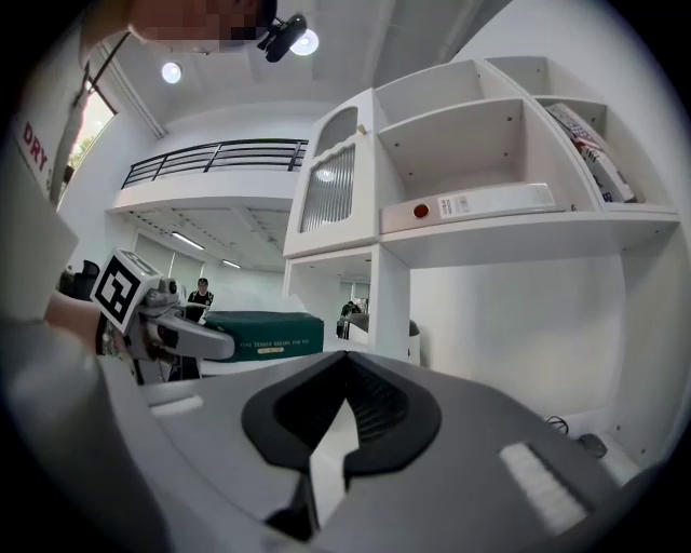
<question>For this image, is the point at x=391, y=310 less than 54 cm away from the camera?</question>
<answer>yes</answer>
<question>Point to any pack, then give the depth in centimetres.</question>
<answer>x=267, y=332, 17 cm</answer>
